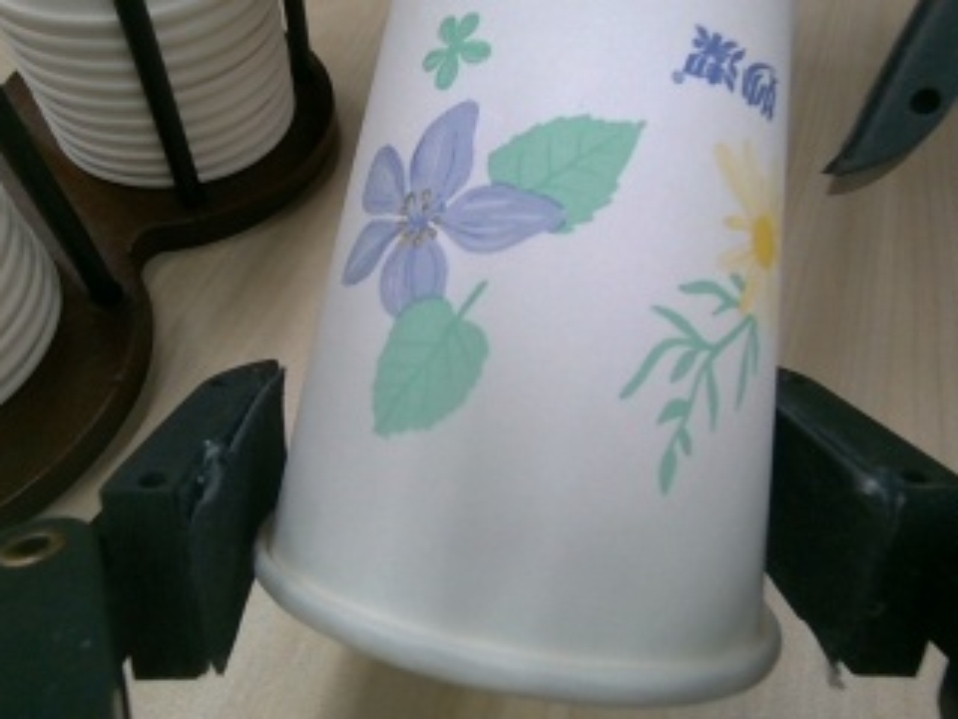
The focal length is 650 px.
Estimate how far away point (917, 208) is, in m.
0.22
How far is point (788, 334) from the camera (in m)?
0.19
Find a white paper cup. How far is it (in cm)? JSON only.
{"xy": [513, 537], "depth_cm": 5.3}
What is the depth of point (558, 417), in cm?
5.4
